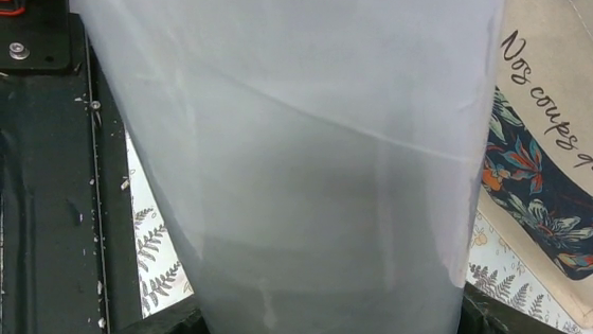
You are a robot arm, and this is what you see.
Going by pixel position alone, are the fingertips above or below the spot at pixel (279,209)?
Below
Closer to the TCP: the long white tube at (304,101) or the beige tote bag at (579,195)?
The long white tube
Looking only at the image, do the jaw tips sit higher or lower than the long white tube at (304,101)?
Lower
